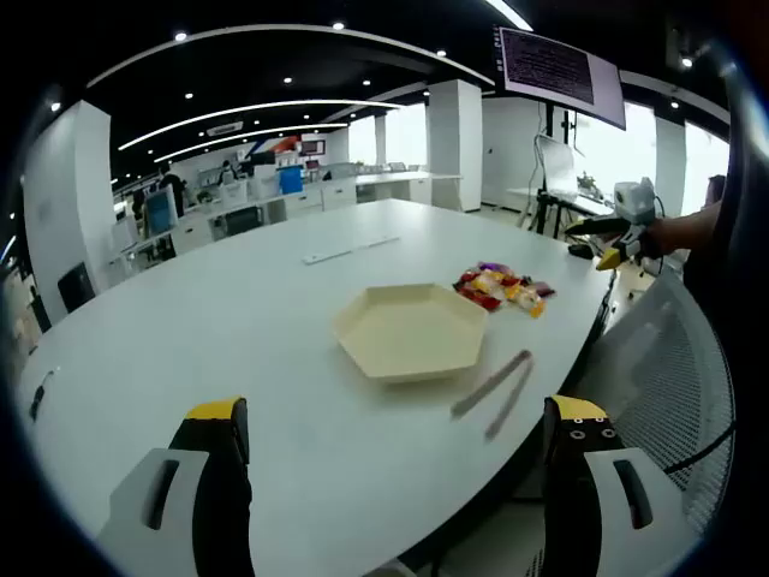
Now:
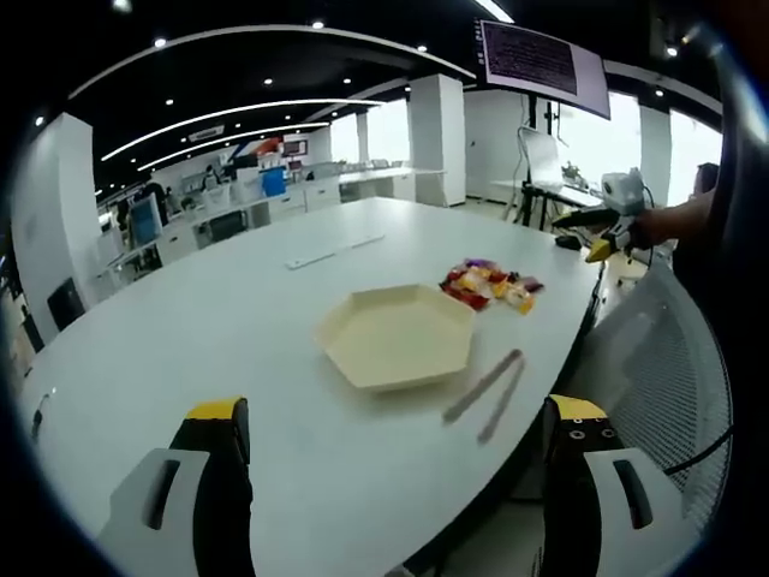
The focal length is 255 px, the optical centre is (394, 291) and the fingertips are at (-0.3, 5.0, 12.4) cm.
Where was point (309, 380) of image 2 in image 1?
[321, 371]
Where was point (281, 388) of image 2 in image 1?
[293, 379]
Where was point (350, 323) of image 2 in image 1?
[364, 317]
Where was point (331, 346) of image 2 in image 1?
[344, 337]
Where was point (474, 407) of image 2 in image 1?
[483, 404]
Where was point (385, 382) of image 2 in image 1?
[397, 374]
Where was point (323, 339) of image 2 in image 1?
[339, 331]
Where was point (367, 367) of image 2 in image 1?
[379, 358]
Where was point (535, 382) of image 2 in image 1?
[542, 383]
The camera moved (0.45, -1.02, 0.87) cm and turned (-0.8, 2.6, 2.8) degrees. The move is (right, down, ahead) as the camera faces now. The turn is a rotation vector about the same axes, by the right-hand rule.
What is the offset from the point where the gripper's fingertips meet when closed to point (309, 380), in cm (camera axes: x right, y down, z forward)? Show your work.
Match in image 1: (321, 371)
Lens distortion: small
Without the rotation = (321, 371) rotated by (0.8, -2.6, -2.8) degrees = (313, 372)
Shift in y = 372 - 380 = -8 px, too small to triangulate
Estimated depth ≈ 29.3 cm
Right of the camera ≈ -10.7 cm
Down from the camera ≈ 11.1 cm
Offset = (right, down, depth) - fingertips = (-10.7, 11.1, 29.3) - (-0.3, 5.0, 12.4) = (-10.4, 6.1, 16.9) cm
If I closed now, would that point be between the fingertips? no
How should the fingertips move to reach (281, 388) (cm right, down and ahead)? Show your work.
Match in image 1: (293, 379)
Lens distortion: too large to triangulate
Estimated depth ≈ 27.9 cm
Right of the camera ≈ -14.1 cm
Down from the camera ≈ 12.1 cm
Offset = (right, down, depth) - fingertips = (-14.1, 12.1, 27.9) - (-0.3, 5.0, 12.4) = (-13.8, 7.1, 15.5) cm
If I closed now, would that point be between the fingertips? no
